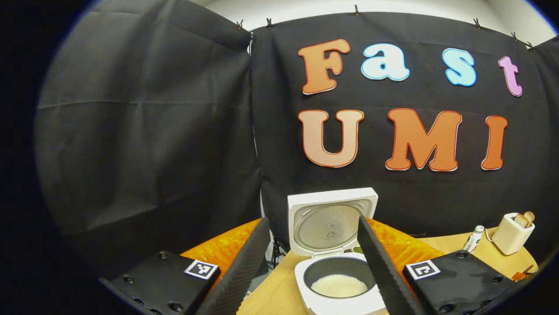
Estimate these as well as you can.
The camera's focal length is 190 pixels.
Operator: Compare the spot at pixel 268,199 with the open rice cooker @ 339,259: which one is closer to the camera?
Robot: The open rice cooker @ 339,259.
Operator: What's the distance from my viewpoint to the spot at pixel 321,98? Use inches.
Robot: 34.5 inches.
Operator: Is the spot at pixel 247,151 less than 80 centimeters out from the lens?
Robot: No.
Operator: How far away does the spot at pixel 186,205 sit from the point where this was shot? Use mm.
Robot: 714 millimeters.
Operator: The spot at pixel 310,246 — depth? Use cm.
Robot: 50.0 centimeters.
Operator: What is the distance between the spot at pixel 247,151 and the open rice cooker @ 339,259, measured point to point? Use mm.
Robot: 807 millimeters.
